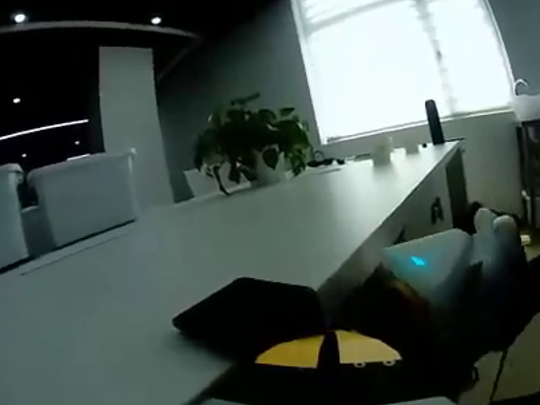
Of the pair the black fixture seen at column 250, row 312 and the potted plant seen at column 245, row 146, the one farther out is the potted plant.
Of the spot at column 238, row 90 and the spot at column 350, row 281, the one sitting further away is the spot at column 238, row 90.
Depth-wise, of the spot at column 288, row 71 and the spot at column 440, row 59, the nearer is the spot at column 440, row 59.
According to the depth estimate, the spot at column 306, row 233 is 23.1 cm from the camera.
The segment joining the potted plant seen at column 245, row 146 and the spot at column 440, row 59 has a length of 179.2 cm.
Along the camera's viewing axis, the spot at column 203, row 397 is 7.5 cm out.
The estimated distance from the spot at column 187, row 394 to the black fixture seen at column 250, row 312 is 5.2 cm.
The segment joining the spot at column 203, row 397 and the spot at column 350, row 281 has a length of 10.4 cm.
